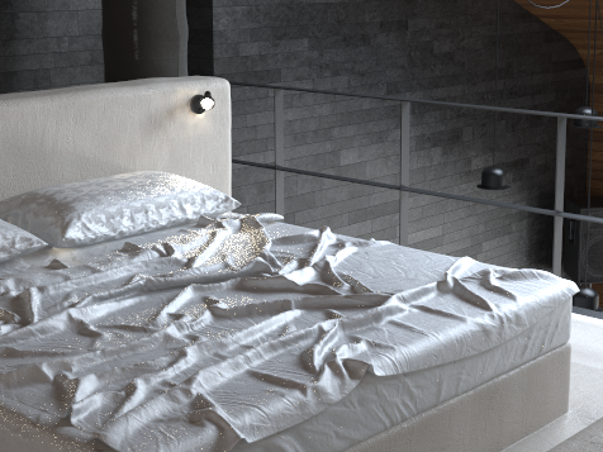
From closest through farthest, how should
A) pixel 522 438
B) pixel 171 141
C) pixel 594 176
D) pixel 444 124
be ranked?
pixel 522 438 → pixel 171 141 → pixel 444 124 → pixel 594 176

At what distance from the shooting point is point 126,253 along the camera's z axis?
12.6 feet

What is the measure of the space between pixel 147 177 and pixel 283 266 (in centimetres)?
97

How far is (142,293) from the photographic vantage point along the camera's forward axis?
3.39 metres

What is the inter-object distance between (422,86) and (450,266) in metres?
4.87

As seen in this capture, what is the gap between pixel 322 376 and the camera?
8.79 ft

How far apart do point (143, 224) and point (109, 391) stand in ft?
5.19

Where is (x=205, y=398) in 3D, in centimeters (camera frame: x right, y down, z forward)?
(-21, 38, 254)

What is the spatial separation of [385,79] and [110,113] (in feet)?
12.2

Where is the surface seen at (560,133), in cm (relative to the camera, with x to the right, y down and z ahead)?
(122, -44, 527)

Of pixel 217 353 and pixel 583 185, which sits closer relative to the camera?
pixel 217 353

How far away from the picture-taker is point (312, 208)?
7554 mm

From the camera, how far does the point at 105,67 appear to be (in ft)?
18.6

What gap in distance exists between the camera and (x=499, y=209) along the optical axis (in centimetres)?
929

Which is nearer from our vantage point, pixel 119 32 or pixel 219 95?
pixel 219 95

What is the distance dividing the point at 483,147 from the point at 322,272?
5.65m

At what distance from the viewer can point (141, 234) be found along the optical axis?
4.13 metres

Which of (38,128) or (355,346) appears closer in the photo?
(355,346)

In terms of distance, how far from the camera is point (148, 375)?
2670mm

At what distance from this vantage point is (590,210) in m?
9.63

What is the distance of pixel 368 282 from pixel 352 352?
0.65m

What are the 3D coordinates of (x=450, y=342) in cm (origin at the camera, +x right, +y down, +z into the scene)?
(40, 31, 302)

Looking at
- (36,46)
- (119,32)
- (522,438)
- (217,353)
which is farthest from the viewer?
(36,46)
